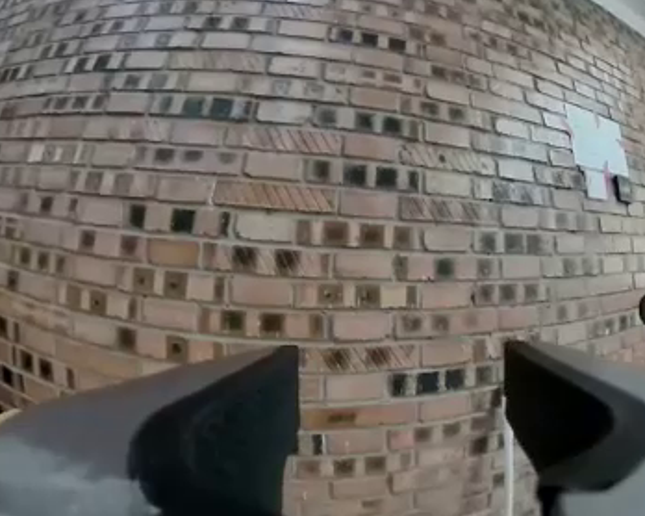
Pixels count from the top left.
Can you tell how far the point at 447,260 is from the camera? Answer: 54.6 centimeters.
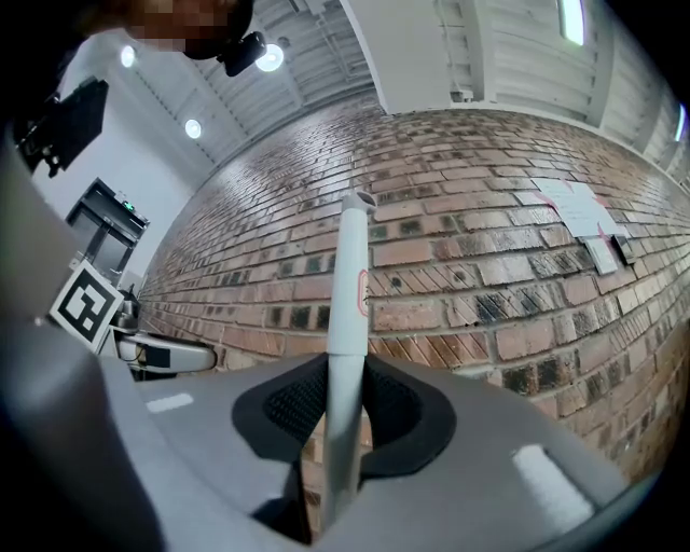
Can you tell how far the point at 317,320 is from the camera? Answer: 30.7 centimeters.
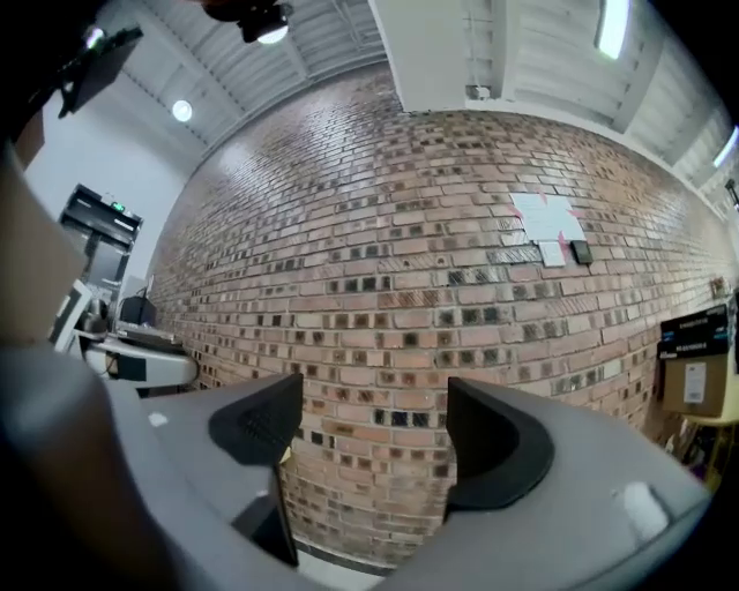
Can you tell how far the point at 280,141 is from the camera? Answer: 119.9 centimeters.
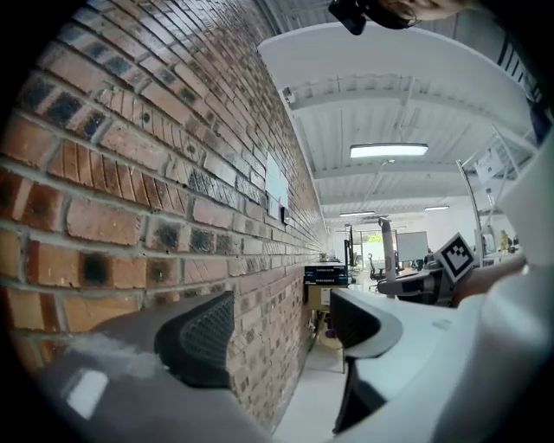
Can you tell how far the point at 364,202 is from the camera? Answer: 351.5 centimeters.
